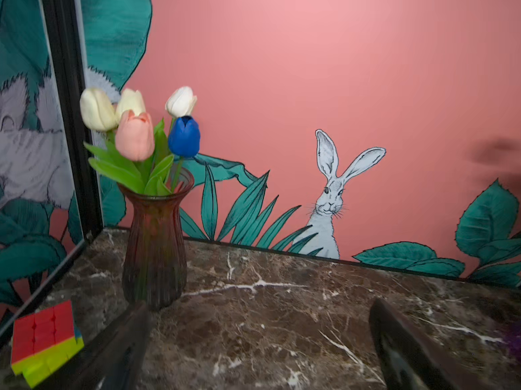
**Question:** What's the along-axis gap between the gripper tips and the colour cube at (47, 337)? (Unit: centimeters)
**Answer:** 9.7

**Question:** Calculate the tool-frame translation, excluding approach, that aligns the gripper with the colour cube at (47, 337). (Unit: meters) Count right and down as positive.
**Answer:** -0.247, 0.184

